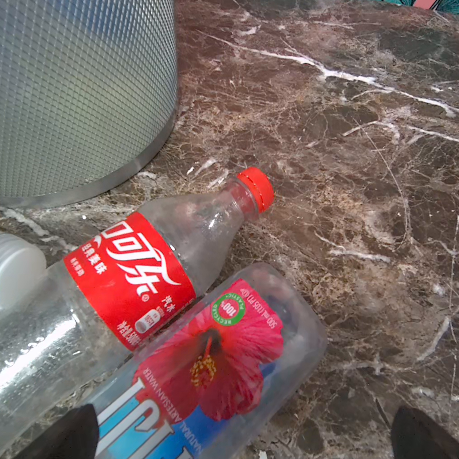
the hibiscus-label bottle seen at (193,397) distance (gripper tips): 4.0 cm
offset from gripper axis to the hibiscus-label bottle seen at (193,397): left 1.9 cm and down 2.2 cm
